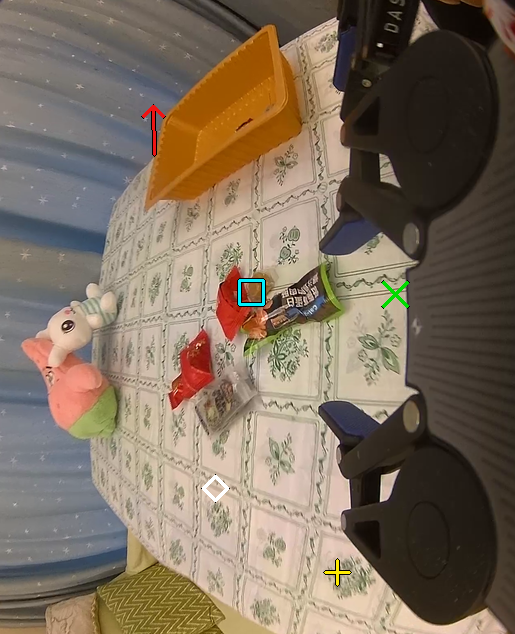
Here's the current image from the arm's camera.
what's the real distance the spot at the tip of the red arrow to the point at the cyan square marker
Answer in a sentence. The estimated distance from the point at the cyan square marker to the spot at the tip of the red arrow is 34.7 inches.
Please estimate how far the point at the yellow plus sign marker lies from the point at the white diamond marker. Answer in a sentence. The real-world distance between the point at the yellow plus sign marker and the point at the white diamond marker is approximately 6.7 inches.
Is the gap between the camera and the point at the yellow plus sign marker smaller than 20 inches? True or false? True.
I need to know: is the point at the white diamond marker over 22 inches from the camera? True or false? False.
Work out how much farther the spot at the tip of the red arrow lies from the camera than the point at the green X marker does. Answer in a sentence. From the viewpoint, the spot at the tip of the red arrow is farther than the point at the green X marker by approximately 22.4 inches.
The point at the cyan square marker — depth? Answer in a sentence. The point at the cyan square marker has a depth from the camera of 11.7 inches.
